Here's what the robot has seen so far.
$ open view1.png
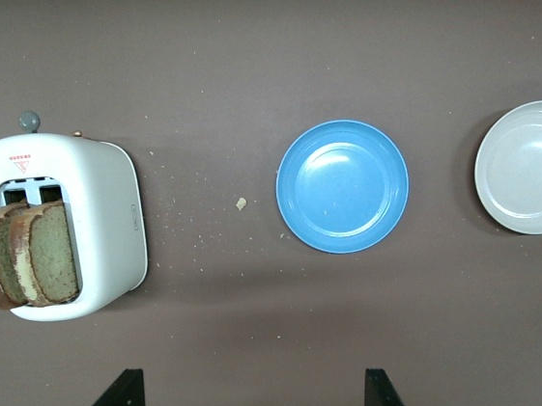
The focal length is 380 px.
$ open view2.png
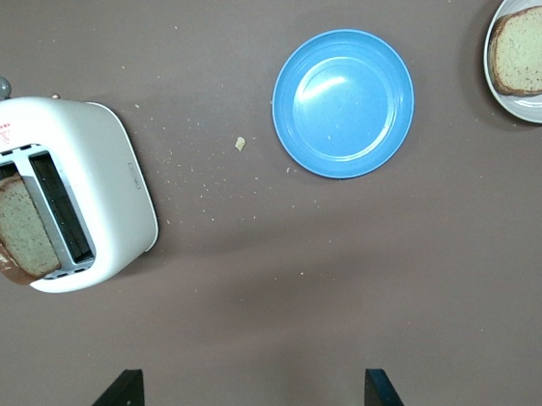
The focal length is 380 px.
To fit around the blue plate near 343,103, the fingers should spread 20.0 centimetres.
